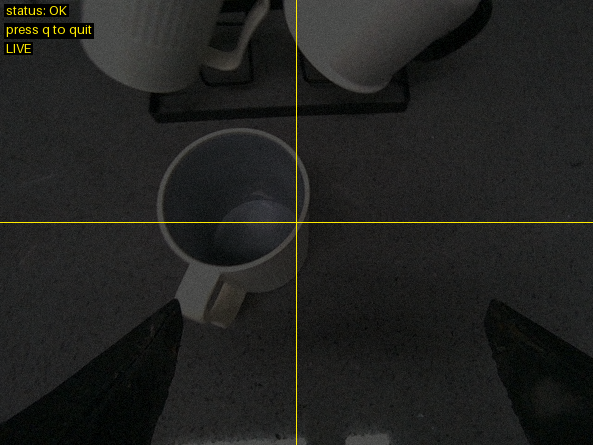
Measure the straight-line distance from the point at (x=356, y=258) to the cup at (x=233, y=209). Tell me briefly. Around 4.1 in.
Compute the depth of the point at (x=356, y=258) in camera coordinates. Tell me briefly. Maybe 11.0 in.
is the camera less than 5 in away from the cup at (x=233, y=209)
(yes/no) No
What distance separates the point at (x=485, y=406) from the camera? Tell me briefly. The depth is 9.4 in.
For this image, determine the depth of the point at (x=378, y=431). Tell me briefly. Maybe 9.4 in.
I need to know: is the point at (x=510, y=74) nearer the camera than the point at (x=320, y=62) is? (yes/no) No
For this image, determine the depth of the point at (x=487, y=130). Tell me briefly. About 12.3 in.
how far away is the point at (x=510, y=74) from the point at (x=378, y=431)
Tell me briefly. That's roughly 12.6 in.
